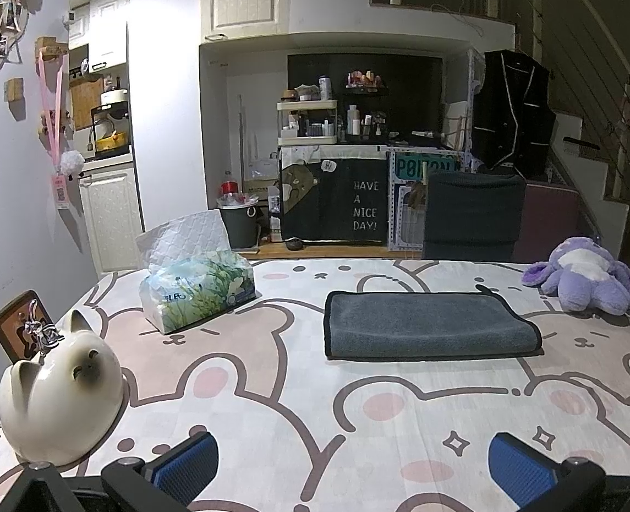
Prompt: Need the camera-distance difference: point x=434, y=283 minus point x=101, y=488.
Response: 651 millimeters

Prompt: Checking: how far is point x=388, y=197 from my camera right now?
Response: 2320 millimeters

Prompt: If I'm looking through this camera, how far away is point x=168, y=430?
Response: 398 millimeters

Prompt: I'd like the distance from the camera to point x=355, y=365.
Response: 498 millimeters

Prompt: What distance separates point x=629, y=343 from the camera?
Response: 509 millimeters

Prompt: Q: distance between point x=388, y=197 and point x=101, y=488?
Response: 2323 millimeters

Prompt: Tell me the distance from the viewpoint to point x=521, y=49.
Response: 1906 millimeters

